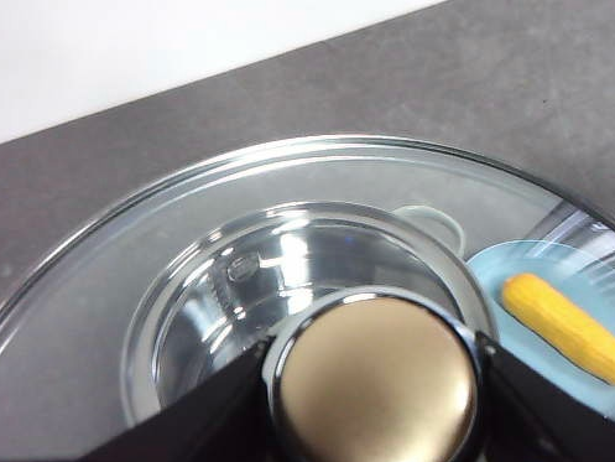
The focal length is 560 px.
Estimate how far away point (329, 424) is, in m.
0.094
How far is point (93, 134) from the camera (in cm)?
69.3
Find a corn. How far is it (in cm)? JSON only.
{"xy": [569, 328], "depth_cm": 49.5}
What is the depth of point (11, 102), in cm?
65.6
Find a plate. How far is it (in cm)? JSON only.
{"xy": [514, 265], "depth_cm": 56.9}
